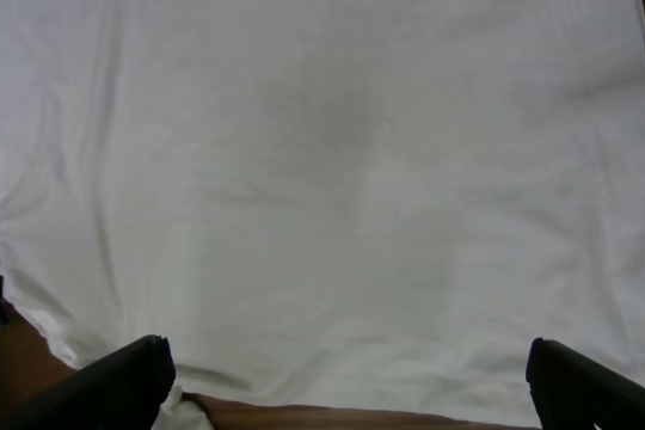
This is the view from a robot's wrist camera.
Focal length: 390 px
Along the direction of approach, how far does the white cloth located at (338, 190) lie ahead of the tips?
139 mm

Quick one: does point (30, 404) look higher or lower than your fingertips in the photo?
lower

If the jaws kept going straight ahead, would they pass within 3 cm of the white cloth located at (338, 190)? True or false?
true

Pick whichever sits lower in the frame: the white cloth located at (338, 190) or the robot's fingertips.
the robot's fingertips

